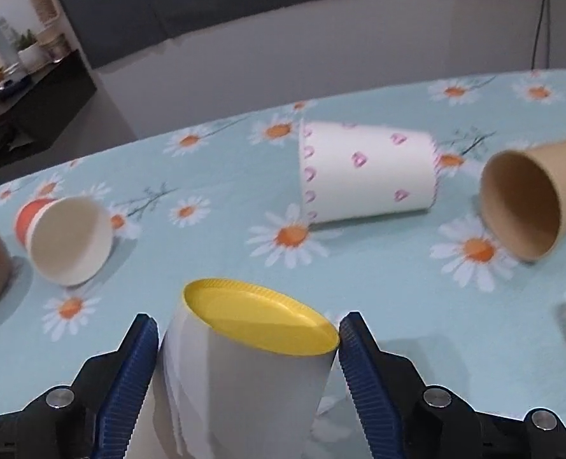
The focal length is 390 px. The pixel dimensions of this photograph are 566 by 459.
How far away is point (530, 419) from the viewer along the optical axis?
6.8cm

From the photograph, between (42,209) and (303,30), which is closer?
(42,209)

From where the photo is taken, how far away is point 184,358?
0.10 meters

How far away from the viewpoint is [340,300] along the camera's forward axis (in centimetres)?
23.4

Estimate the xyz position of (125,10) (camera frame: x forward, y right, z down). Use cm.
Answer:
(78.5, -37.0, -53.5)

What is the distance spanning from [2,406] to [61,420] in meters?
0.24

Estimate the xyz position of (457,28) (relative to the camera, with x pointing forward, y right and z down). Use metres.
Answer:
(0.811, 0.445, -0.490)

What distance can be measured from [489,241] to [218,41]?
0.82 metres

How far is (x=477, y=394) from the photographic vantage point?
171mm

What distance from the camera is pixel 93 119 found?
39.68 inches

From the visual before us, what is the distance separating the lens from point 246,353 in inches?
3.79

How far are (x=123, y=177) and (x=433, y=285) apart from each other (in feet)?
1.09

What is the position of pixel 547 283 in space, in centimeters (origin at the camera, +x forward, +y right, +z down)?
(20.3, 16.7, 3.4)

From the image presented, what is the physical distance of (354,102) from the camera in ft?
1.33

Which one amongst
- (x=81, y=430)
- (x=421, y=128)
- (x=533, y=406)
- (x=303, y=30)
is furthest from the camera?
(x=303, y=30)

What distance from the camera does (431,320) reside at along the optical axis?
21.0cm

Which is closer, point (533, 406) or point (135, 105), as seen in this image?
point (533, 406)

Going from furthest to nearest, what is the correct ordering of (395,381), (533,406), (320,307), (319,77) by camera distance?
(319,77)
(320,307)
(533,406)
(395,381)

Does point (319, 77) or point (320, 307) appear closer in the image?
point (320, 307)

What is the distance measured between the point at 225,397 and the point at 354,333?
0.131ft

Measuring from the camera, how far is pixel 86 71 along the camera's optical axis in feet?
2.90

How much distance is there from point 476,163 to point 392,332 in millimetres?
172

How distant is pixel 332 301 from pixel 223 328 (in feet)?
0.44
